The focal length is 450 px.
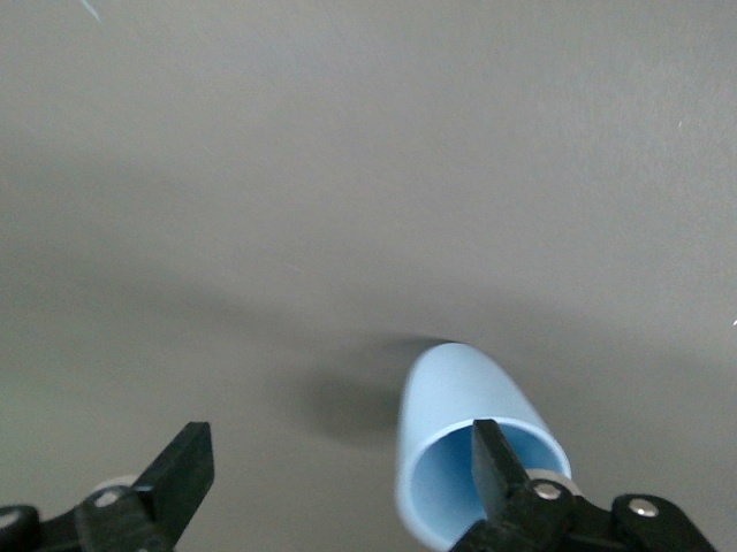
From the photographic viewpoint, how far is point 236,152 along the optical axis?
0.265m

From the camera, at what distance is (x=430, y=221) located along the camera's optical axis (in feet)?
0.902

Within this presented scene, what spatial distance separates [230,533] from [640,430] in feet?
1.053

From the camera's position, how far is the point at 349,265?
0.284m

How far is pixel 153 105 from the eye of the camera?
0.844 feet

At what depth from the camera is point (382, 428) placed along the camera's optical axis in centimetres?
32.0

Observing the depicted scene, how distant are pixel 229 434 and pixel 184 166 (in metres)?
0.190

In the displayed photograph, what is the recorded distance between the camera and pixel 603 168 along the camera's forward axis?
263 millimetres

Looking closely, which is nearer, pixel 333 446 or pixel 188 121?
pixel 188 121

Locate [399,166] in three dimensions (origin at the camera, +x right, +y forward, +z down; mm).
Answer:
(16, 265, -68)

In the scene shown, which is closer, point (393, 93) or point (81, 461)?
point (393, 93)

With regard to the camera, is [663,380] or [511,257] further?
[663,380]

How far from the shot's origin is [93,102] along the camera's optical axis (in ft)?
0.845

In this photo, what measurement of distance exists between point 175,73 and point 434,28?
0.485 ft

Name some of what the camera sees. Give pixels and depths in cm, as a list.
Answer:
- cup (461,426): 19.5 cm

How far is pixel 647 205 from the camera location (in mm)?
269

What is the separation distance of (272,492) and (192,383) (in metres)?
0.106

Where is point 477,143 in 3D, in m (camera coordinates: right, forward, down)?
(0.062, 0.260, -0.081)
